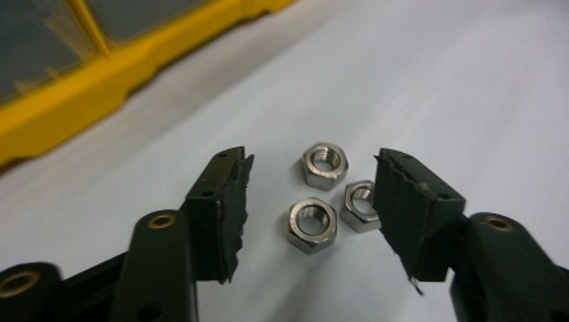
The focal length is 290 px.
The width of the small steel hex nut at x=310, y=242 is 2.1cm.
